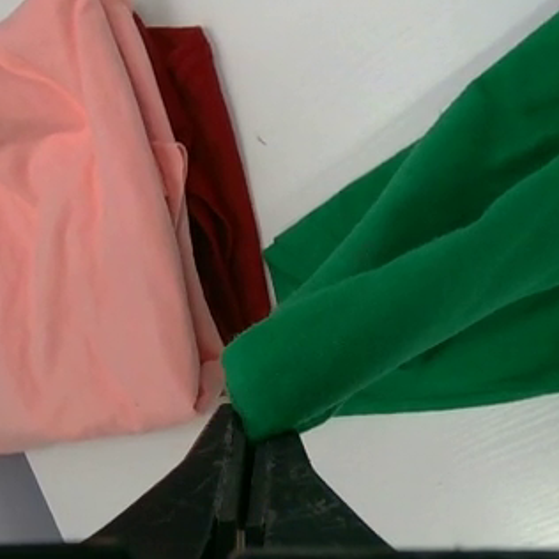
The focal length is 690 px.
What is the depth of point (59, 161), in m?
0.38
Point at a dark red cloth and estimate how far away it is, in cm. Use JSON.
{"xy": [222, 218], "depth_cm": 36.7}
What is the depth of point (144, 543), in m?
0.08
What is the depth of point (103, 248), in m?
0.36
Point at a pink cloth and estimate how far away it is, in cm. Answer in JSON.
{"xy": [29, 218], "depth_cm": 40.3}
